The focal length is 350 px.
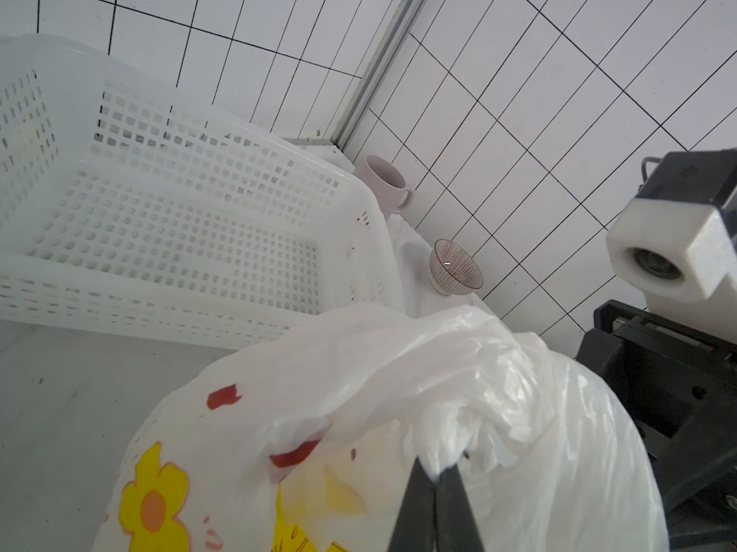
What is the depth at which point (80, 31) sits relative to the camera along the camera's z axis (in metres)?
0.402

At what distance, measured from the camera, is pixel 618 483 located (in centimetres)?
9.0

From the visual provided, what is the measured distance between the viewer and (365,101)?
77.7 cm

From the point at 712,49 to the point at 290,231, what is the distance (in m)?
0.686

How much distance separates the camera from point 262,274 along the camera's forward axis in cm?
44.9

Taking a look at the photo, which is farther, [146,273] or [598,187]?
[598,187]

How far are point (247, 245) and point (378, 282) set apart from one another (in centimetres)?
17.8

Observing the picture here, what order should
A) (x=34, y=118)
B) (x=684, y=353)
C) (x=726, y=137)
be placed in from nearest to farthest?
(x=684, y=353)
(x=34, y=118)
(x=726, y=137)

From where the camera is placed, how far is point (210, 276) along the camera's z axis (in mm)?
408

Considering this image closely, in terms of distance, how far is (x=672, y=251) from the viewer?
109 millimetres

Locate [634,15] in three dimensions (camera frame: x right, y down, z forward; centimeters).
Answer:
(42.5, -39.3, 49.4)

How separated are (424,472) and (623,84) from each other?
69.8 centimetres

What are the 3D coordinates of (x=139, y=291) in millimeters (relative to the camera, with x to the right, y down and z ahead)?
(-151, 10, 264)

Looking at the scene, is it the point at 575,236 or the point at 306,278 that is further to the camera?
the point at 575,236

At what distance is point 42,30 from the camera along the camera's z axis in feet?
1.262

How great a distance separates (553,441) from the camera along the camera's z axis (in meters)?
0.091

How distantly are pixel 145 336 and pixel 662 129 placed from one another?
74.9 cm

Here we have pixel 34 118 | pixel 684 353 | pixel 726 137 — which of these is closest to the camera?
pixel 684 353

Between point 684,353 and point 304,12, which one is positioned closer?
point 684,353

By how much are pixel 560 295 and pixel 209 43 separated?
70.6 centimetres

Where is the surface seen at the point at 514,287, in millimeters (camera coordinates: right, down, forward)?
(320, 23, 719)

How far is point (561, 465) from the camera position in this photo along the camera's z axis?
0.090 m

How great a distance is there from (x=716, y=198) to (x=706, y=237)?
0.013 metres
